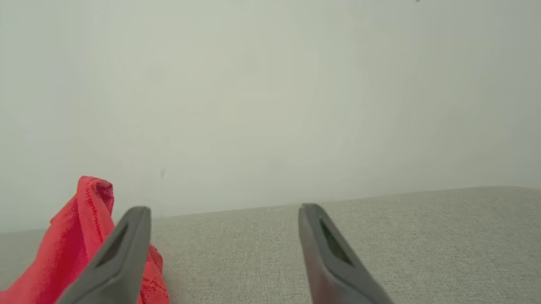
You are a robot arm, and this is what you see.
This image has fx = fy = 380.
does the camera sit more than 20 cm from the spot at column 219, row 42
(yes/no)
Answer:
Yes
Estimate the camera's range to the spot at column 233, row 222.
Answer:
40.3 cm
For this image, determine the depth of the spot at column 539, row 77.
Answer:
52.0 cm
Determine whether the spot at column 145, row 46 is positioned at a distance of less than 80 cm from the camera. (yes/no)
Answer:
Yes
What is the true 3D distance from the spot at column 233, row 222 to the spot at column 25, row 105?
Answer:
36.7 cm
